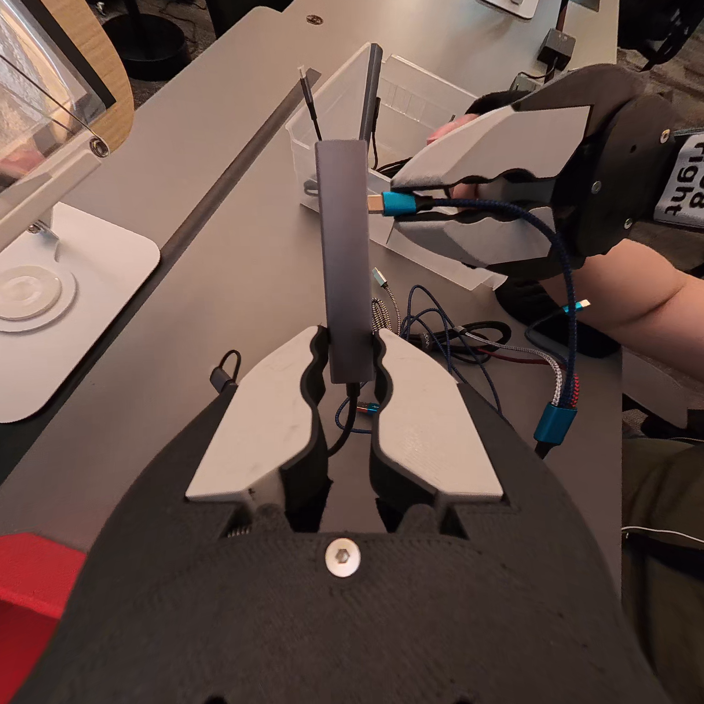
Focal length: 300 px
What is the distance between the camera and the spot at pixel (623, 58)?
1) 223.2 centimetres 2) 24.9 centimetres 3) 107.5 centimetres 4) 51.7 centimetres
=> 1
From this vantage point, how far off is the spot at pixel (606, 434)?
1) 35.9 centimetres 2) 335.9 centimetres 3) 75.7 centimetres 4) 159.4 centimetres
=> 1
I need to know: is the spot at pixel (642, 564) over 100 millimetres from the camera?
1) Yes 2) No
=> 1
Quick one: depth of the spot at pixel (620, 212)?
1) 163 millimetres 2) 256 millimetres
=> 1
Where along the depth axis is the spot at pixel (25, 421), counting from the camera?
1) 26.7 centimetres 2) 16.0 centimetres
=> 1
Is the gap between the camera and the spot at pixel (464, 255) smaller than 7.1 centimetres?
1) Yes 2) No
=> 2
